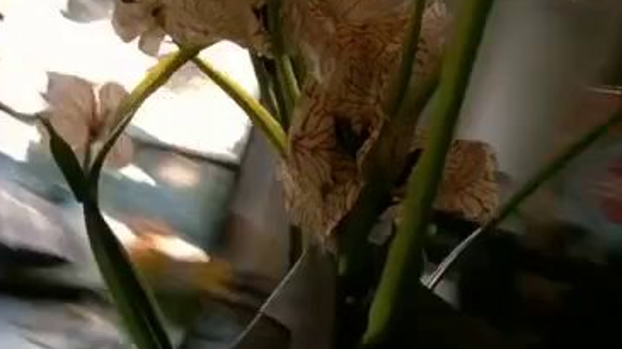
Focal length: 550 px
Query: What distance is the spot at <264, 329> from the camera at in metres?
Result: 0.07 m
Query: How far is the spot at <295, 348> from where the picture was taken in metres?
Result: 0.06 m
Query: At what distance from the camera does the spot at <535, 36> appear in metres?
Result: 3.39 m
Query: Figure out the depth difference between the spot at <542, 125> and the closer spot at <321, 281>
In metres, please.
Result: 3.14 m
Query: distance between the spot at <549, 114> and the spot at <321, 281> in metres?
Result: 3.43 m
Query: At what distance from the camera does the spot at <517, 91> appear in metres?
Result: 3.37 m
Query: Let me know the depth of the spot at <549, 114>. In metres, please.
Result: 3.21 m
